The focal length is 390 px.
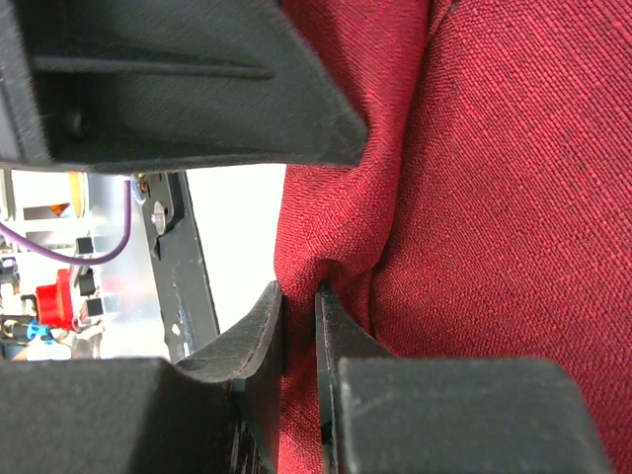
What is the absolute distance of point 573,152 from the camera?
9.0 cm

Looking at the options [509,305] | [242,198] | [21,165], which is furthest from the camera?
[242,198]

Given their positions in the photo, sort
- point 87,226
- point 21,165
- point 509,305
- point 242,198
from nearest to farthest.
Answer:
point 21,165
point 509,305
point 242,198
point 87,226

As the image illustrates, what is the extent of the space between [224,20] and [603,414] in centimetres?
12.6

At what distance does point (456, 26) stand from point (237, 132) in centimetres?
6.8

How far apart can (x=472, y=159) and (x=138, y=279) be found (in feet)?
1.441

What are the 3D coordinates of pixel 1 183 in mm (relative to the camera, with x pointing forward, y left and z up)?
(691, 572, 101)

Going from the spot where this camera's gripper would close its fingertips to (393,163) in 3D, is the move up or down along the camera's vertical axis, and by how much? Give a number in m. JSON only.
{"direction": "up", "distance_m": 0.042}

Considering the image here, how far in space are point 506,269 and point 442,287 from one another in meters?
0.021

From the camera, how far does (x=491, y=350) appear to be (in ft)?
0.362

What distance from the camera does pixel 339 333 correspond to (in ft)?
0.304

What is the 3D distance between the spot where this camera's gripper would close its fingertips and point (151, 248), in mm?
283

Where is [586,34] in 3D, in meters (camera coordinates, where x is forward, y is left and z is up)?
(0.086, -0.060, 0.046)

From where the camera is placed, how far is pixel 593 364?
0.298 feet

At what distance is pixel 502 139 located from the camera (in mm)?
102

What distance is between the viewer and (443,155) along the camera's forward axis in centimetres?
11.5

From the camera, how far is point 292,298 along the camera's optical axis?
129 mm

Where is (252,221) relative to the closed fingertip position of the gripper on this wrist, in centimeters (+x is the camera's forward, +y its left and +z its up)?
(7.3, 3.2, 3.0)

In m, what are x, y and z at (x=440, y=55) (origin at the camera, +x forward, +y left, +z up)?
(0.112, -0.036, 0.053)

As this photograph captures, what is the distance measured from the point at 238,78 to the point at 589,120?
82 millimetres

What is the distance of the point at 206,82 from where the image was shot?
3.63 inches

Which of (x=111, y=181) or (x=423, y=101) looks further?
(x=111, y=181)

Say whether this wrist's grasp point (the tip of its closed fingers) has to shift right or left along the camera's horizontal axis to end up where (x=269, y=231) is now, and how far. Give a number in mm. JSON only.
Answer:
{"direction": "left", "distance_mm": 21}

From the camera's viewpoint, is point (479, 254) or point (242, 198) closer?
point (479, 254)

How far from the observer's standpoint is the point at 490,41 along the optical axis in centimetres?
10.2

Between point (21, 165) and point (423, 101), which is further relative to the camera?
point (423, 101)

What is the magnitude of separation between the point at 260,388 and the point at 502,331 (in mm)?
72
